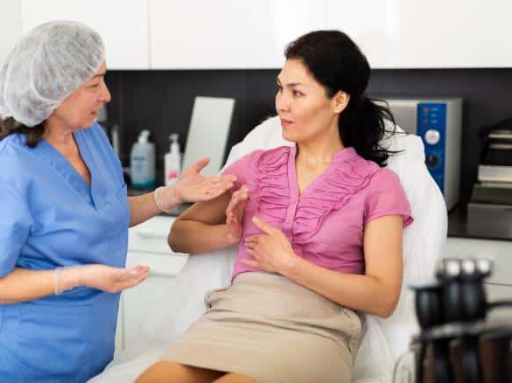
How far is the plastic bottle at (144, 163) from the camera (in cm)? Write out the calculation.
Opposite edges: (142, 130), (142, 189)
Real size: about 22.2 cm
Apparent size = 189 - 130 = 59 px
Focal length: about 820 px
Depth = focal length * real size / apparent size = 820 * 22.2 / 59 = 308.5 cm
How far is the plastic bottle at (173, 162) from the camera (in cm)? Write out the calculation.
Opposite edges: (173, 133), (172, 183)
Real size: about 18.2 cm
Apparent size = sqrt((173 - 172)^2 + (183 - 133)^2) = 50 px
Depth = focal length * real size / apparent size = 820 * 18.2 / 50 = 298.5 cm
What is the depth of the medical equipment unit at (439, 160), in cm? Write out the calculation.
Opposite edges: (449, 98), (449, 210)
Real size: about 33.8 cm
Apparent size = 210 - 98 = 112 px
Depth = focal length * real size / apparent size = 820 * 33.8 / 112 = 247.5 cm
